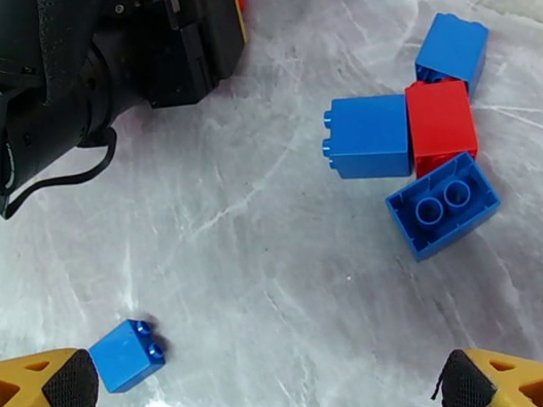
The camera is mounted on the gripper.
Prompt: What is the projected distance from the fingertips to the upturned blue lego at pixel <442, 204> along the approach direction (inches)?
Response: 4 inches.

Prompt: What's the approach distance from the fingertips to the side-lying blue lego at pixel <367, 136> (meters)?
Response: 0.13 meters.

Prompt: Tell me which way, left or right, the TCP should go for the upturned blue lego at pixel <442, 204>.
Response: Right.

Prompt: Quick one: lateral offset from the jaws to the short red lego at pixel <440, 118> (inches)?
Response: Right: 3 inches.

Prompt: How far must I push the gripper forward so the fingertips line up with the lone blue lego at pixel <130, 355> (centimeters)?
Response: 9 centimeters.

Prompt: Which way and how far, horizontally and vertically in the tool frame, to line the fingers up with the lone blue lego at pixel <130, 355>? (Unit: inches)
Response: Left: 3 inches and down: 4 inches.

